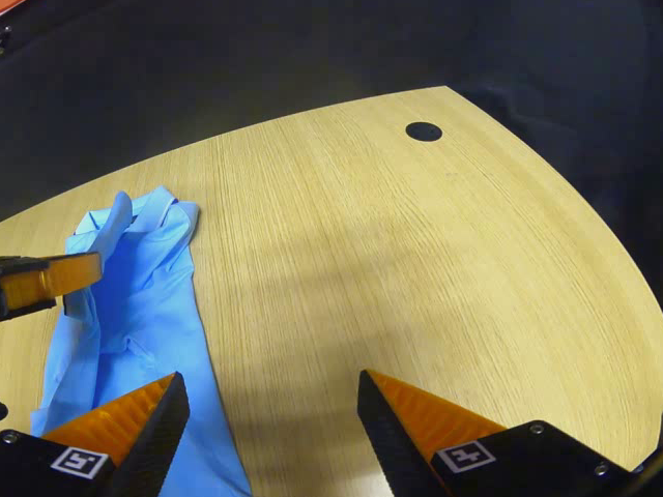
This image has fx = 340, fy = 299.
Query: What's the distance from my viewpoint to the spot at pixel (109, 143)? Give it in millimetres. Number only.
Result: 431
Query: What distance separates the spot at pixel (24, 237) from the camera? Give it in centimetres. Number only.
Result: 41.4
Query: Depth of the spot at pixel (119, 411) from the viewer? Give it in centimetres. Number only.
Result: 9.4
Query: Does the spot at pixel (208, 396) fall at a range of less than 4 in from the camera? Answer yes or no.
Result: no
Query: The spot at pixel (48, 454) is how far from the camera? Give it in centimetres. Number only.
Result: 4.9
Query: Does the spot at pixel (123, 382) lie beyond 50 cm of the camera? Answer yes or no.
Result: no
